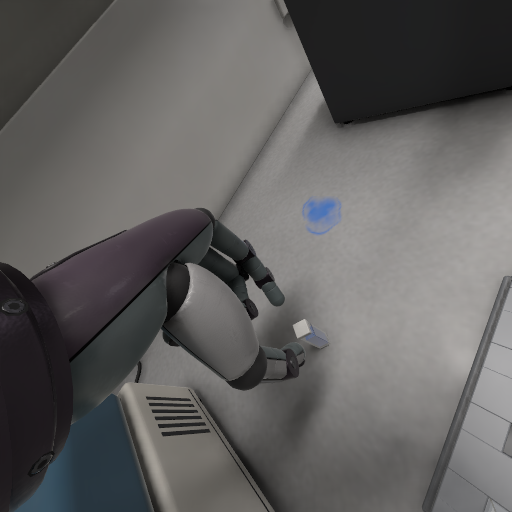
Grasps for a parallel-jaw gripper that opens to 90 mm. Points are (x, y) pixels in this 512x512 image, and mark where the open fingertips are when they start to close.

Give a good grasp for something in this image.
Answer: [[299, 345], [331, 327]]

